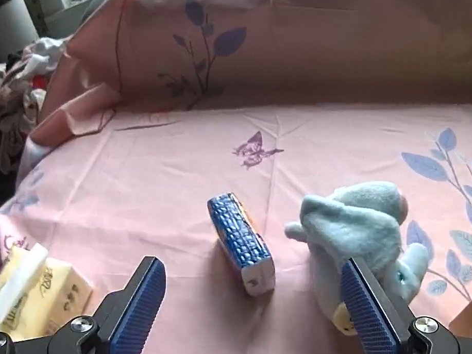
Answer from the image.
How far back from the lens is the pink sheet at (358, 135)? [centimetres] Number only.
35.8
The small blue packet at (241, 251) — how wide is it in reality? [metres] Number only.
0.028
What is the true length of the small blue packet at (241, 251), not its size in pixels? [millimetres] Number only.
88
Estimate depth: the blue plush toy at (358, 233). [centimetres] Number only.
17.9
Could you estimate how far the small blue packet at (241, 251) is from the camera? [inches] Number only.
8.7
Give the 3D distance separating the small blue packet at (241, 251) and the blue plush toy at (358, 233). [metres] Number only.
0.085
